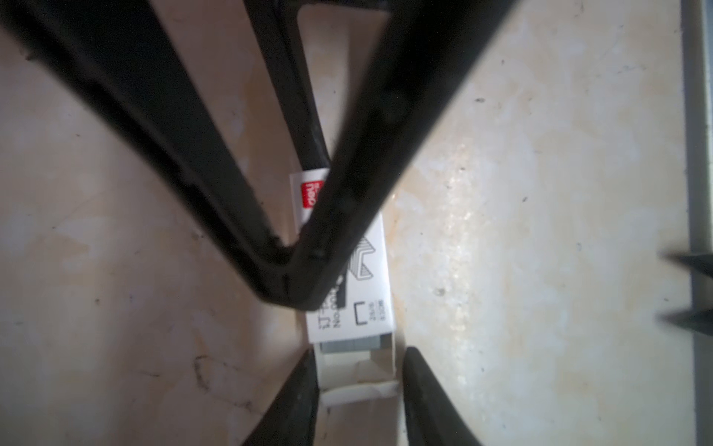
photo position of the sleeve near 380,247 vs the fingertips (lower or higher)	Higher
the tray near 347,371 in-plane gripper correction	Left: 5 mm, down: 2 mm
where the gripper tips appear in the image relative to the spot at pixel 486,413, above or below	Above
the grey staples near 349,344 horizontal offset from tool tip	Left: 4 mm
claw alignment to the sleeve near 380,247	Right: 7 mm, up: 42 mm
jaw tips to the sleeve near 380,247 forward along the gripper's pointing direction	11 mm
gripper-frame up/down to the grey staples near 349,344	Up: 8 mm
